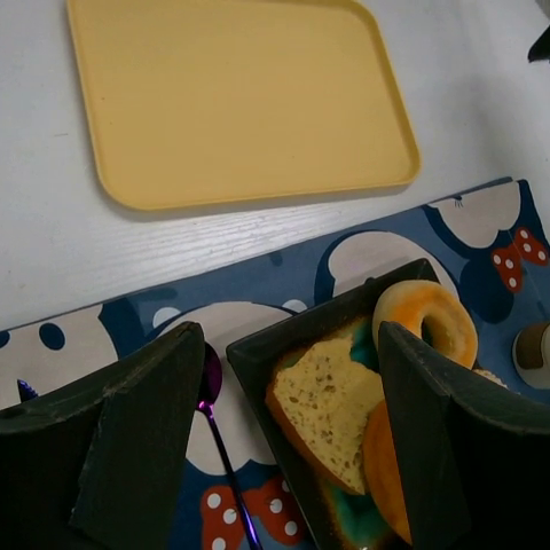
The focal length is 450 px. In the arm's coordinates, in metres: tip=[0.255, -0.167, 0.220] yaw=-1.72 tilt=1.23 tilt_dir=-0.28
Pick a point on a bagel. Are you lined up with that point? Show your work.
Bagel: at (417, 304)
Spot straight below the gripper: (202, 384)
Offset right in the picture ≈ 0.160 m
Offset up in the picture ≈ 0.065 m
Picture right, in the arm's axes = (cos(yaw), sin(yaw)) = (cos(-1.72), sin(-1.72)) = (-0.149, -0.989)
Picture up, in the arm's axes = (-sin(yaw), cos(yaw)) = (0.989, -0.149)
Move = offset right · picture right + offset up · picture up = 0.160 · (-0.149, -0.989) + 0.065 · (0.989, -0.149) = (0.040, -0.168) m
Goal = tip + move = (0.255, -0.167) + (0.040, -0.168) = (0.295, -0.335) m
Distance to move = √(0.040² + (-0.168)²) = 0.173 m
Lined up (within 0.02 m)? 0.173 ≥ 0.02, so no
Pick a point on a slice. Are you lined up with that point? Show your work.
Slice: at (321, 400)
Spot straight below the gripper: (202, 384)
Offset right in the picture ≈ 0.081 m
Offset up in the picture ≈ -0.011 m
Picture right, in the arm's axes = (cos(yaw), sin(yaw)) = (cos(-1.72), sin(-1.72)) = (-0.149, -0.989)
Picture up, in the arm's axes = (-sin(yaw), cos(yaw)) = (0.989, -0.149)
Move = offset right · picture right + offset up · picture up = 0.081 · (-0.149, -0.989) + (-0.011) · (0.989, -0.149) = (-0.023, -0.078) m
Goal = tip + move = (0.255, -0.167) + (-0.023, -0.078) = (0.232, -0.245) m
Distance to move = √((-0.023)² + (-0.078)²) = 0.081 m
Lined up (within 0.02 m)? 0.081 ≥ 0.02, so no
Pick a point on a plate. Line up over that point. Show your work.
Plate: at (342, 520)
Spot straight below the gripper: (202, 384)
Offset right in the picture ≈ 0.108 m
Offset up in the picture ≈ -0.097 m
Picture right, in the arm's axes = (cos(yaw), sin(yaw)) = (cos(-1.72), sin(-1.72)) = (-0.149, -0.989)
Picture up, in the arm's axes = (-sin(yaw), cos(yaw)) = (0.989, -0.149)
Move = offset right · picture right + offset up · picture up = 0.108 · (-0.149, -0.989) + (-0.097) · (0.989, -0.149) = (-0.112, -0.092) m
Goal = tip + move = (0.255, -0.167) + (-0.112, -0.092) = (0.143, -0.259) m
Distance to move = √((-0.112)² + (-0.092)²) = 0.145 m
Lined up before moving (within 0.02 m)? 0.145 ≥ 0.02, so no
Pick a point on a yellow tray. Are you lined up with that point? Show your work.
Yellow tray: at (219, 100)
Spot straight below the gripper: (202, 384)
Offset right in the picture ≈ -0.004 m
Offset up in the picture ≈ 0.249 m
Picture right, in the arm's axes = (cos(yaw), sin(yaw)) = (cos(-1.72), sin(-1.72)) = (-0.149, -0.989)
Picture up, in the arm's axes = (-sin(yaw), cos(yaw)) = (0.989, -0.149)
Move = offset right · picture right + offset up · picture up = -0.004 · (-0.149, -0.989) + 0.249 · (0.989, -0.149) = (0.247, -0.033) m
Goal = tip + move = (0.255, -0.167) + (0.247, -0.033) = (0.502, -0.200) m
Distance to move = √(0.247² + (-0.033)²) = 0.249 m
Lined up (within 0.02 m)? 0.249 ≥ 0.02, so no
